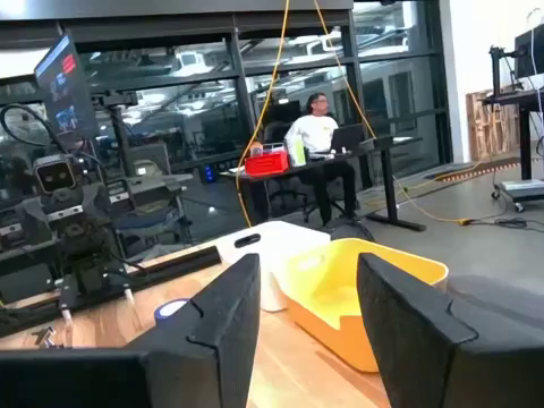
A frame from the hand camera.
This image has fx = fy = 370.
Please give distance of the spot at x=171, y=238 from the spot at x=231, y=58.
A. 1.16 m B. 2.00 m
B

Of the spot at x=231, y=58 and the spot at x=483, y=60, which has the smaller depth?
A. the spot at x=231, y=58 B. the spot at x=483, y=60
A

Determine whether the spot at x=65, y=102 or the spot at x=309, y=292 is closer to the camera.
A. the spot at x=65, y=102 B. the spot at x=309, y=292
B

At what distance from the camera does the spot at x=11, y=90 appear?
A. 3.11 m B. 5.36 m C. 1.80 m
A

